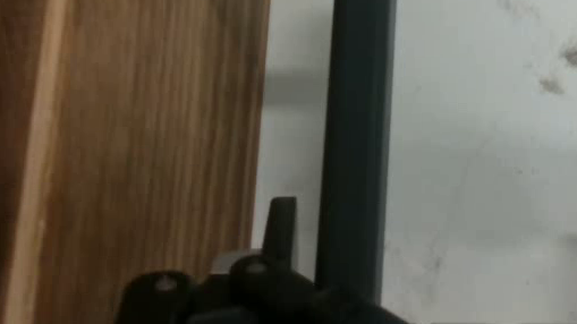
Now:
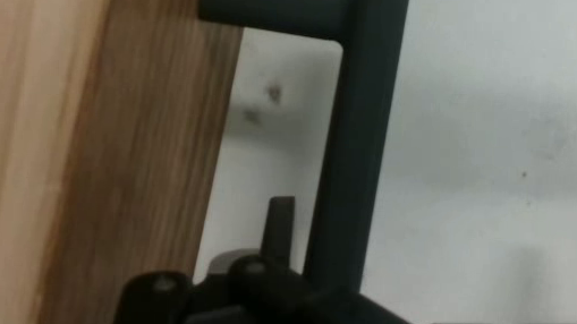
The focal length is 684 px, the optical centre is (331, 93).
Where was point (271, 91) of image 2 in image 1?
[566, 54]
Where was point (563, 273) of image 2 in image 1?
out of view
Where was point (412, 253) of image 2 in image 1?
out of view
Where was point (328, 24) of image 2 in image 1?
moved
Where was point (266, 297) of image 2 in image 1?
on the gripper
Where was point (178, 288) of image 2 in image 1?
on the gripper
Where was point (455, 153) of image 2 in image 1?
out of view
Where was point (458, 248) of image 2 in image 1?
out of view
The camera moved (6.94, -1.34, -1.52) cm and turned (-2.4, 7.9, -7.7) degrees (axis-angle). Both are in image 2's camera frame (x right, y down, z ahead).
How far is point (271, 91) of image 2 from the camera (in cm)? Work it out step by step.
In image 1: (566, 54)
Lens distortion: small
With the camera's turn undone = (566, 54) rotated by (2.4, -7.9, 7.7) degrees = (470, 52)
Parallax in x = 470 - 271 = 199 px
Pixels from centre = 470 - 331 = 139 px
Depth = (focal length * move right - pixels from centre * move ahead) / parallax = (684 * 6.94 - 139 * (-1.52)) / 199 = (4746.96 - (-211.28)) / 199 = 4958.24 / 199 = 24.9 cm
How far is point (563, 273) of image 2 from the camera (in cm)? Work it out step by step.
In image 1: out of view, so can't triangulate
Estimated depth ~ 23.3 cm
